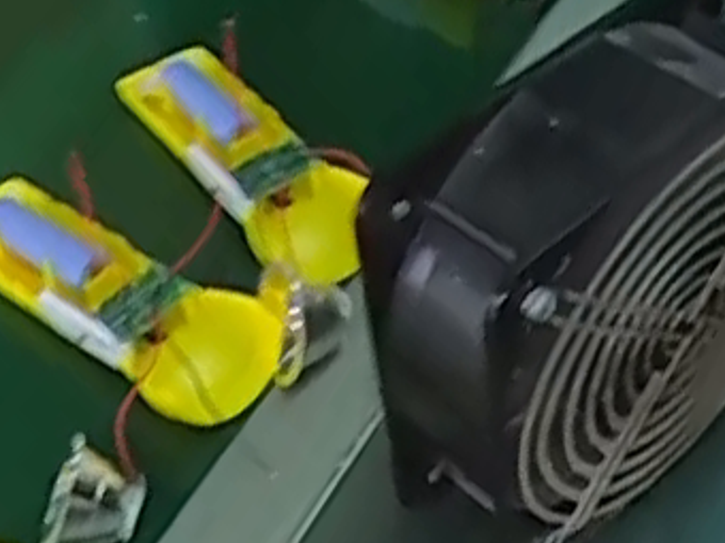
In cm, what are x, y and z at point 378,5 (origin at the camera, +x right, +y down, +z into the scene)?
(0.8, -12.5, 58.7)

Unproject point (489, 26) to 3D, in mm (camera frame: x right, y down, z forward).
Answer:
(55, -107, 545)

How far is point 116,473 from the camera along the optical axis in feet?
1.333

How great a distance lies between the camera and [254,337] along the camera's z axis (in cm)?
44.2

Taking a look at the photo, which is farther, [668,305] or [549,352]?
[668,305]

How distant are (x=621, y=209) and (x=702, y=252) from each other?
0.051 metres

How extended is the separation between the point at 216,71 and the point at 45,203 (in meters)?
0.088

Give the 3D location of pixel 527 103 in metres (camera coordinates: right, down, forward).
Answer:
(0.041, -0.042, 0.310)

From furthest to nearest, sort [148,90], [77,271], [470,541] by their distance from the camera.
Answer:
1. [148,90]
2. [77,271]
3. [470,541]

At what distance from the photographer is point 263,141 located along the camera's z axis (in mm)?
487

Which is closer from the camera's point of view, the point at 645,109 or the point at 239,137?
the point at 645,109

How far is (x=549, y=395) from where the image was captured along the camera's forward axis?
31.7 centimetres

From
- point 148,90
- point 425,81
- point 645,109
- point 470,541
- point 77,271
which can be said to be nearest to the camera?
point 645,109

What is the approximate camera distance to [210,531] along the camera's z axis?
1.272 feet

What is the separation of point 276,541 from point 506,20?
257 millimetres

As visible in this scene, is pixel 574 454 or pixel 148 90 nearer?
pixel 574 454

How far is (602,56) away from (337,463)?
173 mm

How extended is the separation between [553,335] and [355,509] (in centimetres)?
12.4

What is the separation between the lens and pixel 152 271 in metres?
0.458

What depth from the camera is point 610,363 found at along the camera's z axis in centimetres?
33.4

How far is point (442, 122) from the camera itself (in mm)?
603

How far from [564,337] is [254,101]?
0.771 feet

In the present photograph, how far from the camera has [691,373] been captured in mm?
367
